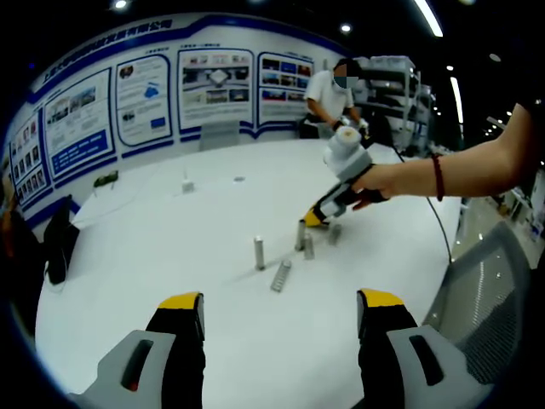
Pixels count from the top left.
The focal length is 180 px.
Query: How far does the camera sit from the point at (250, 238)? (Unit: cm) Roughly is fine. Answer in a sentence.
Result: The distance from the camera to the point at (250, 238) is 33 cm.
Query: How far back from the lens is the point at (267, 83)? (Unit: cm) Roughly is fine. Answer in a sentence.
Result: Along the camera's viewing axis, the point at (267, 83) is 201 cm out.
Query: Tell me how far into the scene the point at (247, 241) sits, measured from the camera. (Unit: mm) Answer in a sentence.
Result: From the viewpoint of this photo, the point at (247, 241) is 322 mm away.
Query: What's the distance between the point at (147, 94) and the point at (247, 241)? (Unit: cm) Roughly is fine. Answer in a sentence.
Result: Measured point to point, the point at (147, 94) and the point at (247, 241) are 214 cm apart.
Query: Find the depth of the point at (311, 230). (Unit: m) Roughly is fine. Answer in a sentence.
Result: The range from the camera to the point at (311, 230) is 0.35 m.
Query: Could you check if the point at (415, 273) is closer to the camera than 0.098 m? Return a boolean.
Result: false
